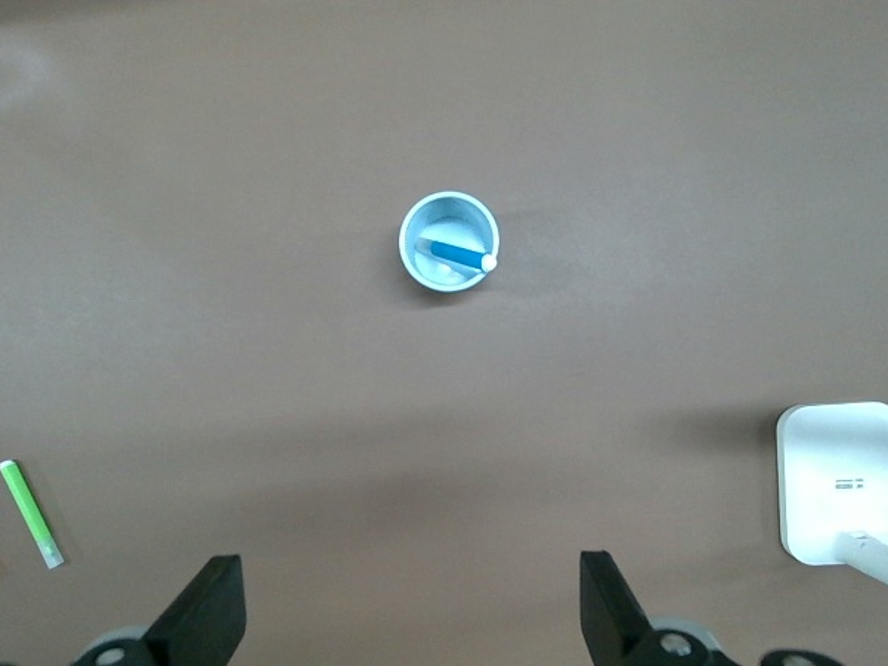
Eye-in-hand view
The gripper should point straight at the blue marker @ column 457, row 256. How far must it move in each in-plane direction? Measure in cm. No need to be exact. Positive means right and up.
Answer:
[2, 11]
Approach-axis distance from fingertips to the blue cup @ column 412, row 235, please. Measure in cm. No need to be exact.
Answer:
42
how far do the fingers have to go forward to get to the blue marker @ column 457, row 256
Measure in cm. No need to be exact.
Answer:
39
